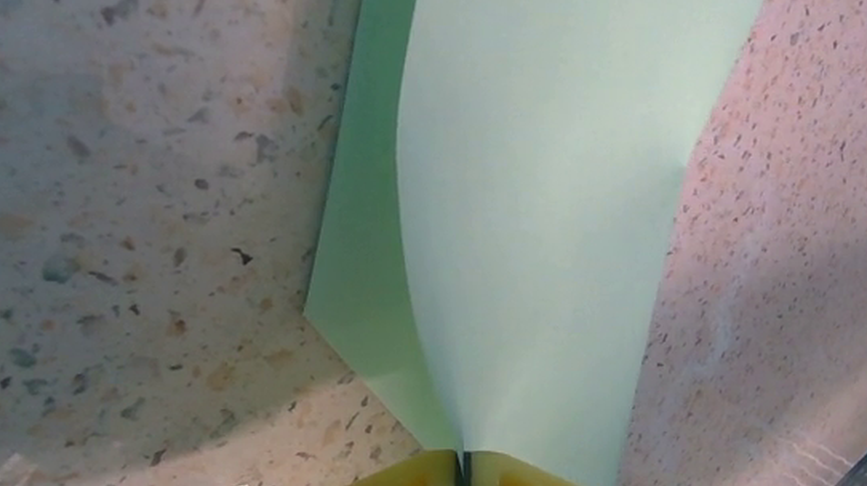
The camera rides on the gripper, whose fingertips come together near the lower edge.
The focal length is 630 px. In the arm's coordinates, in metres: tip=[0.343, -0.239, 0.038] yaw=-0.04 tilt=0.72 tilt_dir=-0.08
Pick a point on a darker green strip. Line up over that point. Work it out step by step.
Darker green strip: pixel (363, 240)
Where the gripper would land: (366, 393)
Error right in the picture ≈ 0.000 m
Error up in the picture ≈ 0.032 m
Picture right, in the arm's axes = (cos(yaw), sin(yaw)) = (cos(-0.04), sin(-0.04)) = (0.999, -0.040)
Picture up, in the arm's axes = (-sin(yaw), cos(yaw)) = (0.040, 0.999)
Move = error right × picture right + error up × picture up = 0.000 × (0.999, -0.040) + 0.032 × (0.040, 0.999) = (0.001, 0.032) m
New position = tip + move = (0.343, -0.239) + (0.001, 0.032) = (0.344, -0.207) m
Distance to move = √(0.001² + 0.032²) = 0.032 m
Lined up before moving (within 0.02 m)? 0.032 ≥ 0.02, so no
